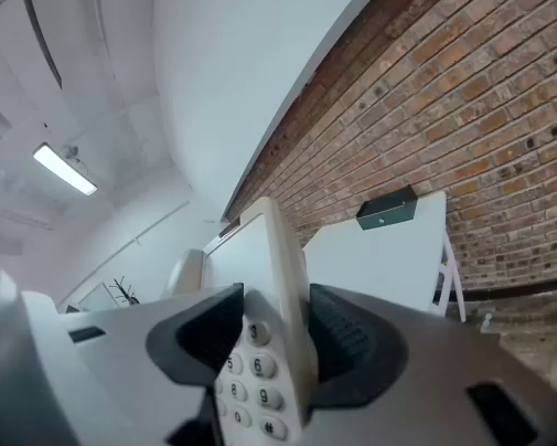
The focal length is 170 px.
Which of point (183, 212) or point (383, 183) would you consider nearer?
point (383, 183)

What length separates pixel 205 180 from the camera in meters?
2.08

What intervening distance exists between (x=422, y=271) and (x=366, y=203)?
18.53 inches

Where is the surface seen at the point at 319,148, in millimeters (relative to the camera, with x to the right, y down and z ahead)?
(215, -384, 801)

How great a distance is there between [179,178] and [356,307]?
372.7 cm

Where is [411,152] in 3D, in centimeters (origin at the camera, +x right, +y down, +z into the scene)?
(51.5, -25.5, 50.6)

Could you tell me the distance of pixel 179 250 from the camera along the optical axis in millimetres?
2837

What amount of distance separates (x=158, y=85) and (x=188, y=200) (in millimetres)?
2090

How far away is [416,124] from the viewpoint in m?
0.43

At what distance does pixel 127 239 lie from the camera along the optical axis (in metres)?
2.47

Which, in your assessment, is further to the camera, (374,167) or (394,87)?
(374,167)

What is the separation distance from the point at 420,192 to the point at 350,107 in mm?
462

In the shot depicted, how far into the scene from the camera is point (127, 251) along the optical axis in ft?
8.02

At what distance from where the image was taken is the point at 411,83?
35.0 cm

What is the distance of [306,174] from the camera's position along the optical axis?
0.99 m

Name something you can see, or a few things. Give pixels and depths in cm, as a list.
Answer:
- box [386,208]: 61.3 cm

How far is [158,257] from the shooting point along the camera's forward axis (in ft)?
8.74

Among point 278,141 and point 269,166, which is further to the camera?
point 269,166
